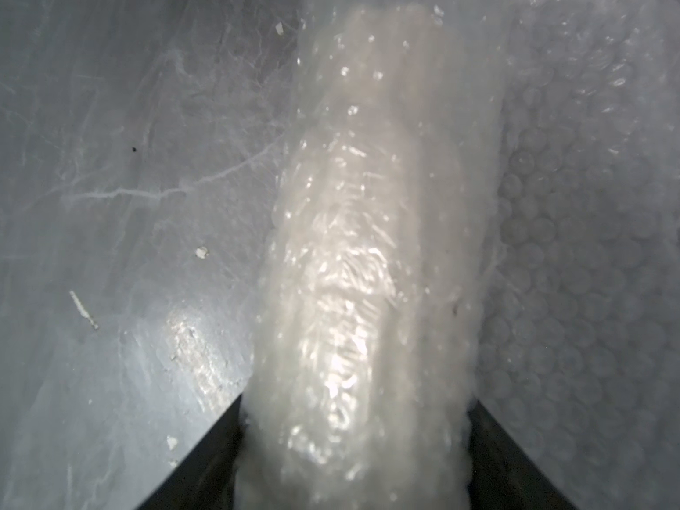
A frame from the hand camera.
Along the tool's pointing axis, how far past the tip is the bubble wrap @ 591,370?
Around 2.4 cm

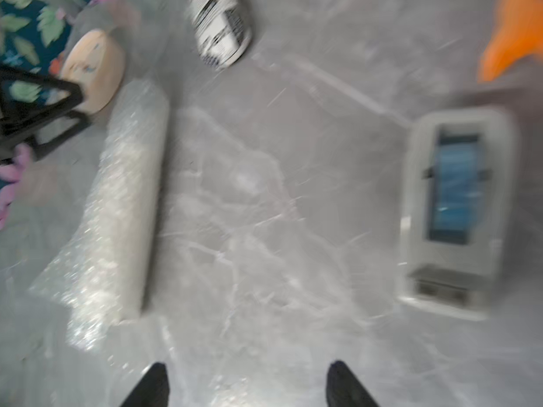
Along the tool's pointing axis, how far past the tip is the bubble wrap @ 95,276?
Around 17.3 cm

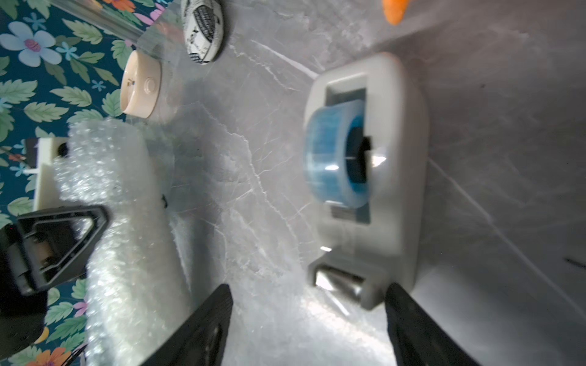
Along the tool's pointing axis, how far past the tip is the bubble wrap @ 139,299?
Around 5.4 cm

